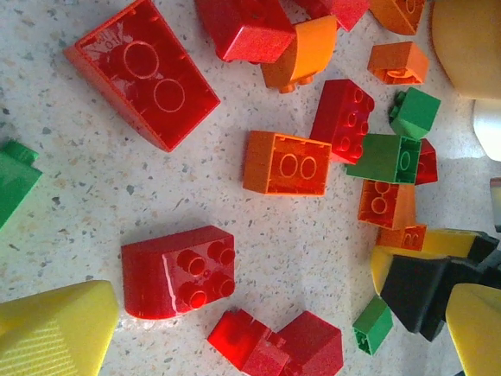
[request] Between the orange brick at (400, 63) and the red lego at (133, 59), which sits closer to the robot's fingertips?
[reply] The red lego
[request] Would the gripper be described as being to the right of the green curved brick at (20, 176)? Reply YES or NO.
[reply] YES
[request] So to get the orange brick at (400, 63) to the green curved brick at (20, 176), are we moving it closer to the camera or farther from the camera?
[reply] Closer
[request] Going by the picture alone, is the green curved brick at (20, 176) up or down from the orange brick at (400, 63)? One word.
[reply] Down
